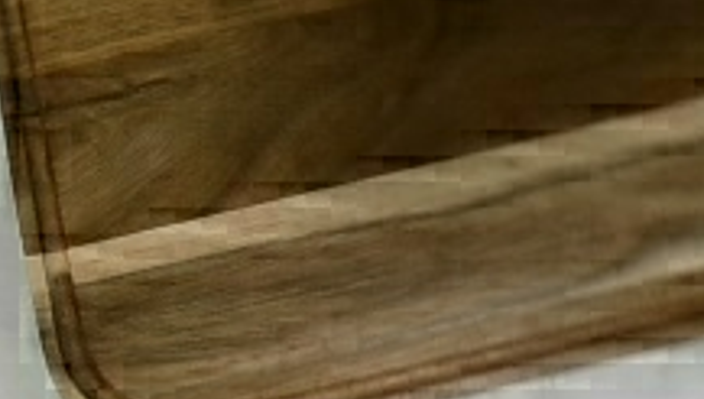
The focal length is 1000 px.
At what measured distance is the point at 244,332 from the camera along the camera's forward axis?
39.1cm

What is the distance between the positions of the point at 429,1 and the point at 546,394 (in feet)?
0.536

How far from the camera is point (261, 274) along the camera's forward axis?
15.51 inches

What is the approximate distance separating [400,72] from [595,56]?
7.9cm

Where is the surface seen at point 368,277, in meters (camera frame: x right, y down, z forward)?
(0.006, 0.030, 0.390)

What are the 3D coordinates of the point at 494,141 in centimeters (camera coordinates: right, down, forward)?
(5.6, -2.3, 39.2)

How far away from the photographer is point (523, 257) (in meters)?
0.385

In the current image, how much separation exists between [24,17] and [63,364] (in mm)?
140

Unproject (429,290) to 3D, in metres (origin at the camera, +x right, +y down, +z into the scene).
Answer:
(0.030, 0.035, 0.387)

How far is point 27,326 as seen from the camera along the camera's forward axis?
41.5 cm

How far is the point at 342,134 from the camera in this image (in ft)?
1.308

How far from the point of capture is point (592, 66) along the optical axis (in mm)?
392

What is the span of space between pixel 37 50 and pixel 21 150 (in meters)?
0.041

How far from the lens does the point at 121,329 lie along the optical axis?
1.299 feet

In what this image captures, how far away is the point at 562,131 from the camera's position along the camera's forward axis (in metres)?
0.389

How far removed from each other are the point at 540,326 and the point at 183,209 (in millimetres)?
146

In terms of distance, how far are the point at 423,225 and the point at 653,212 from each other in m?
0.090

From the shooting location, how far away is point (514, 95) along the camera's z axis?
394 millimetres
